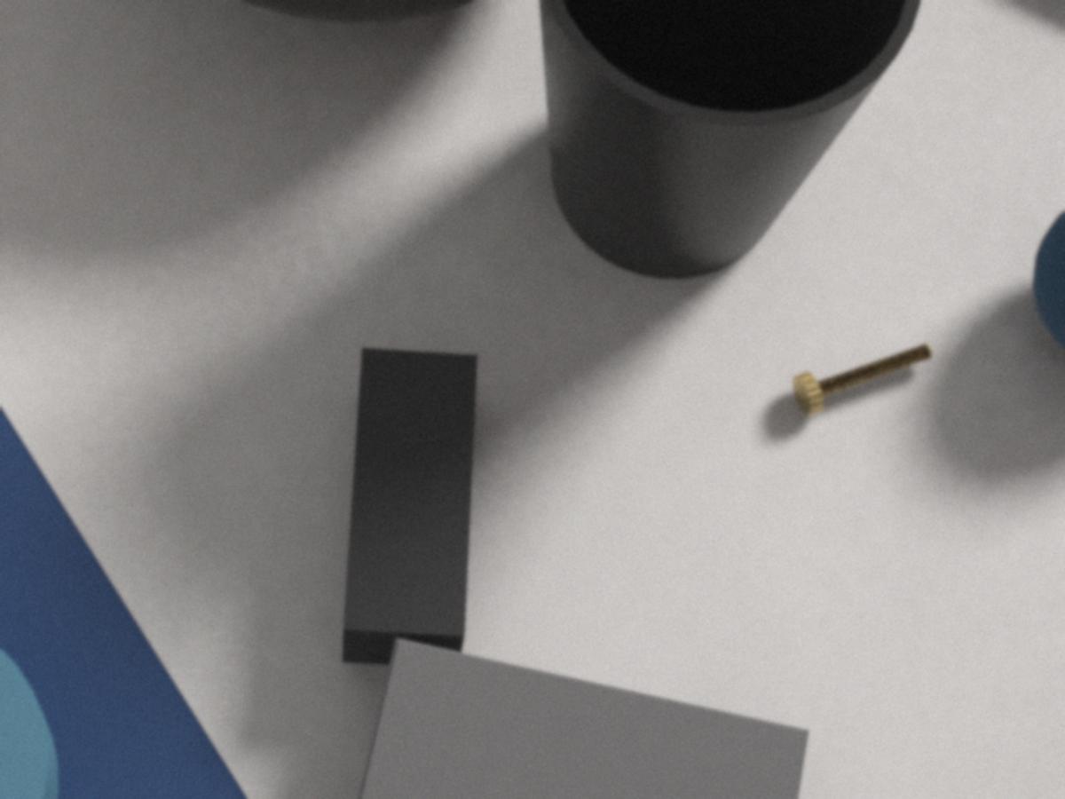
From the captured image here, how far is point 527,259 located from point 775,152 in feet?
0.30

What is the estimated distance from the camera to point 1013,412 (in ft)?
1.75

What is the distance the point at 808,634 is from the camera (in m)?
0.51

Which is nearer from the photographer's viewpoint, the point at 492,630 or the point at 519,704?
the point at 519,704

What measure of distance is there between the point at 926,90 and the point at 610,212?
10.2 cm

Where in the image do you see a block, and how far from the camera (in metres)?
(410, 503), 0.487 metres

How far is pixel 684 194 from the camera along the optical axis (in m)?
0.49

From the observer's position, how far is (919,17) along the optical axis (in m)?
0.57

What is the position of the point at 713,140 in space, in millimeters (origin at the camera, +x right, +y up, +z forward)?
(36, 51, 456)

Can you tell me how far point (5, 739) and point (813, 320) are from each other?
0.21m

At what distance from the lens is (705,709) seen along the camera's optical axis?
18.59 inches

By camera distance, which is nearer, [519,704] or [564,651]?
[519,704]

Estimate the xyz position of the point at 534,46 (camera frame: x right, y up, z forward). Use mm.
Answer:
(1, 86, 561)

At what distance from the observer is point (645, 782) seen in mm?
465

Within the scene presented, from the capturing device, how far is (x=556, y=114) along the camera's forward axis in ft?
1.63

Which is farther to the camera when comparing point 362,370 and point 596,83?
point 362,370

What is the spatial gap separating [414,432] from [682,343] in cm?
7.5

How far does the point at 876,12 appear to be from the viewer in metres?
0.48
